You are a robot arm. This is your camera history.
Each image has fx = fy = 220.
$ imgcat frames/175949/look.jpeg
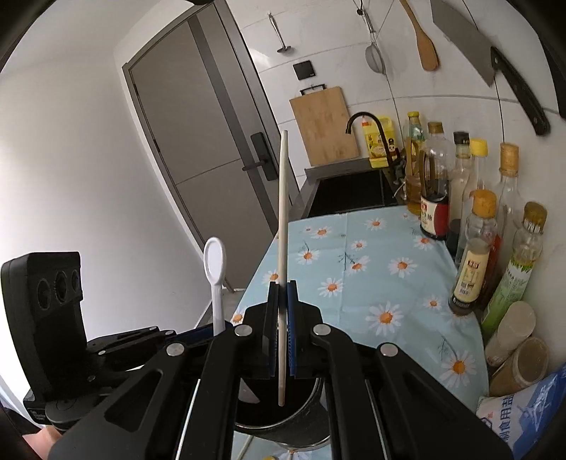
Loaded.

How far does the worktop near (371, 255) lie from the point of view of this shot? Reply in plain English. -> The range from the camera to the worktop near (371, 255) is 18.0 inches.
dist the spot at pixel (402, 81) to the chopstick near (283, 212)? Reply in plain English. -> The distance from the spot at pixel (402, 81) to the chopstick near (283, 212) is 31.9 inches.
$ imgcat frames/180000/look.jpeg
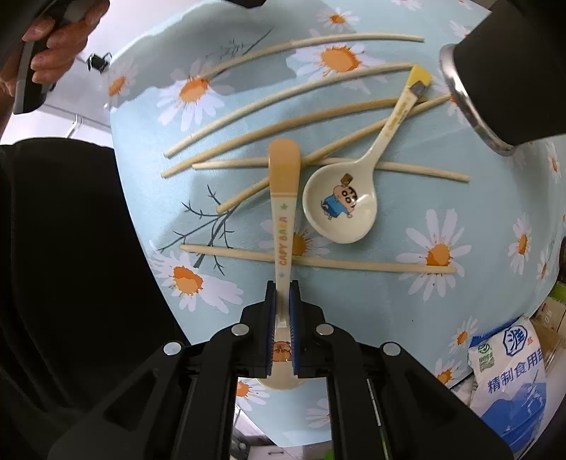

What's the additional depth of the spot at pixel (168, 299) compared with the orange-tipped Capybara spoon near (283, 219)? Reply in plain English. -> Behind the orange-tipped Capybara spoon near (283, 219), at a greater camera distance, sits the spot at pixel (168, 299), by 1.2 inches.
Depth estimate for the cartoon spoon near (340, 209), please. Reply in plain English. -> The cartoon spoon near (340, 209) is at a depth of 4.7 inches.
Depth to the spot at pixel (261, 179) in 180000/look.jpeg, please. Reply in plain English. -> The spot at pixel (261, 179) in 180000/look.jpeg appears at a camera distance of 4.9 inches.
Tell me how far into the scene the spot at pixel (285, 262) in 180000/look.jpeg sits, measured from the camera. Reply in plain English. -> The distance from the camera to the spot at pixel (285, 262) in 180000/look.jpeg is 4.5 inches.
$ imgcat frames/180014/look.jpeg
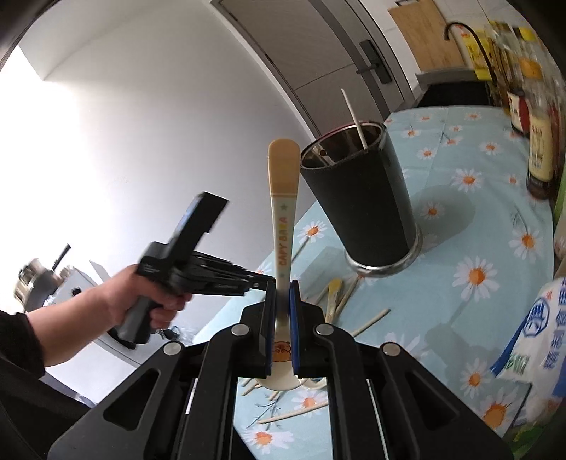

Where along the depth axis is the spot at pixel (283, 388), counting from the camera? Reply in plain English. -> From the lens, the spot at pixel (283, 388) is about 4.6 inches away.
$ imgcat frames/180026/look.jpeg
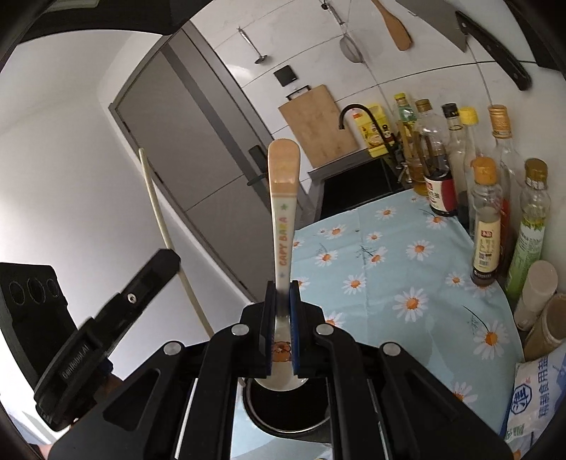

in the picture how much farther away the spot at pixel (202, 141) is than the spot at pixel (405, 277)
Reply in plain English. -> Along the depth axis, the spot at pixel (202, 141) lies beyond the spot at pixel (405, 277) by 31.7 inches.
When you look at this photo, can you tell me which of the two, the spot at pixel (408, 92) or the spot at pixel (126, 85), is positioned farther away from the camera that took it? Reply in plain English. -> As for the spot at pixel (408, 92) and the spot at pixel (126, 85), the farther away is the spot at pixel (126, 85).
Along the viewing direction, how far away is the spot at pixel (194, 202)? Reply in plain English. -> In this image, the depth of the spot at pixel (194, 202) is roughly 56.2 inches.
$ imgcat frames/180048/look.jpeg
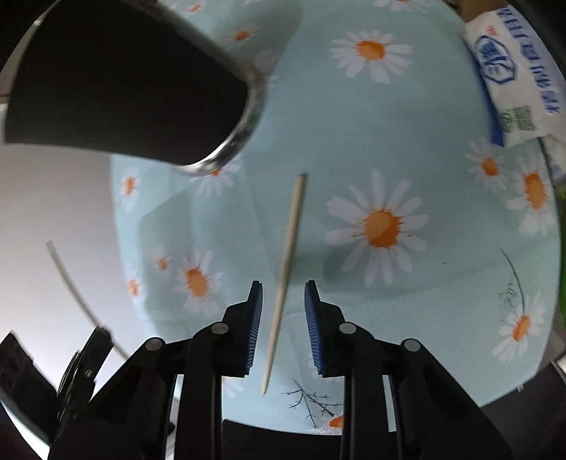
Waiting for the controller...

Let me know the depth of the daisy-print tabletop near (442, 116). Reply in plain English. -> The distance from the camera to the daisy-print tabletop near (442, 116) is 3.7 inches.
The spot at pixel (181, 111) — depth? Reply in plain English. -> The photo places the spot at pixel (181, 111) at a depth of 4.0 inches.
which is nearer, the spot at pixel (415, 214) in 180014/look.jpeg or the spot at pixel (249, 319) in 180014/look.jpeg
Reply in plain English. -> The nearer to the camera, of the spot at pixel (415, 214) in 180014/look.jpeg and the spot at pixel (249, 319) in 180014/look.jpeg, is the spot at pixel (249, 319) in 180014/look.jpeg.
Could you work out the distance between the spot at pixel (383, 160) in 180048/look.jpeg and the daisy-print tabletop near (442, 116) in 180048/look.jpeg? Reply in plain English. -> Between the spot at pixel (383, 160) in 180048/look.jpeg and the daisy-print tabletop near (442, 116) in 180048/look.jpeg, the distance is 2.2 inches.
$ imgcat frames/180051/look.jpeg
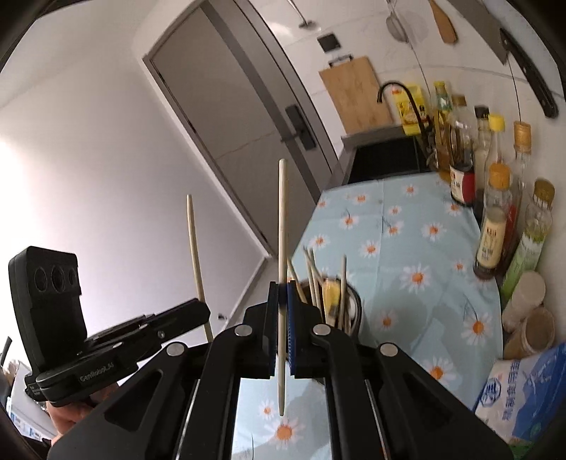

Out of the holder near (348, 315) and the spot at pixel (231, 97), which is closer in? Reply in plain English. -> Looking at the holder near (348, 315) and the spot at pixel (231, 97), what sits nearer the lens is the holder near (348, 315).
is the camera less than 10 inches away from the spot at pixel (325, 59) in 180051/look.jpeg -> no
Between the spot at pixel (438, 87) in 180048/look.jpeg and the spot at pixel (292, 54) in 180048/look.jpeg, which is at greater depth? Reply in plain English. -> Of the pair the spot at pixel (438, 87) in 180048/look.jpeg and the spot at pixel (292, 54) in 180048/look.jpeg, the one farther out is the spot at pixel (292, 54) in 180048/look.jpeg.
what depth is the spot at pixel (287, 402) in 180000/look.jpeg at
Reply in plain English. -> The depth of the spot at pixel (287, 402) in 180000/look.jpeg is 5.7 inches.
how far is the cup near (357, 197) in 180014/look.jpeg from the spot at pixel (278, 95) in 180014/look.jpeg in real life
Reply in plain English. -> The distance of the spot at pixel (278, 95) in 180014/look.jpeg from the cup near (357, 197) in 180014/look.jpeg is about 65.6 inches.
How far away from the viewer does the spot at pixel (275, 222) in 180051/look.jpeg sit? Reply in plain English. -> The distance between the lens and the spot at pixel (275, 222) in 180051/look.jpeg is 68.6 inches.
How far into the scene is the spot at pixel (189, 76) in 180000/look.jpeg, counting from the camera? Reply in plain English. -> The distance between the lens and the spot at pixel (189, 76) in 180000/look.jpeg is 4.7 inches.
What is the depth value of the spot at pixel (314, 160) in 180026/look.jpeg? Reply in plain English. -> Relative to the camera, the spot at pixel (314, 160) in 180026/look.jpeg sits at a depth of 41.2 inches.
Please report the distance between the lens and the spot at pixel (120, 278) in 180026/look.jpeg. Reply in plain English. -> The spot at pixel (120, 278) in 180026/look.jpeg has a depth from the camera of 40.8 inches.
